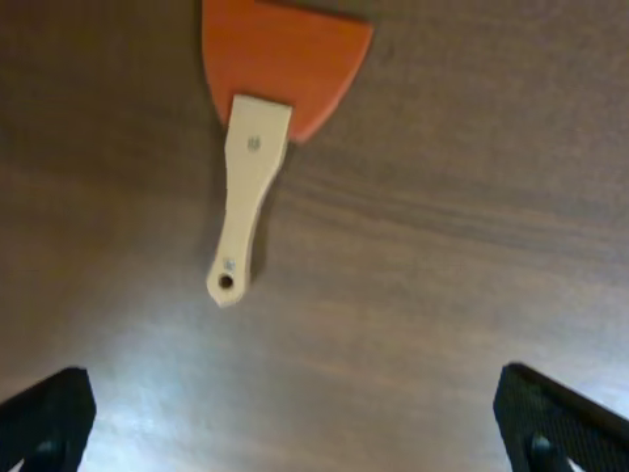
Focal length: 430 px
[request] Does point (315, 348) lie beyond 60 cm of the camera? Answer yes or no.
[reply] no
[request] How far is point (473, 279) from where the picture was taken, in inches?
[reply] 10.4 in
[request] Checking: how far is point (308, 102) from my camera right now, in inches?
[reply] 9.5 in
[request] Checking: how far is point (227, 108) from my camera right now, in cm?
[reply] 24.8 cm
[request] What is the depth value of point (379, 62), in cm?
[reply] 24.2 cm
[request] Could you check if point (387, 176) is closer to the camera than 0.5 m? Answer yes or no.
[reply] yes
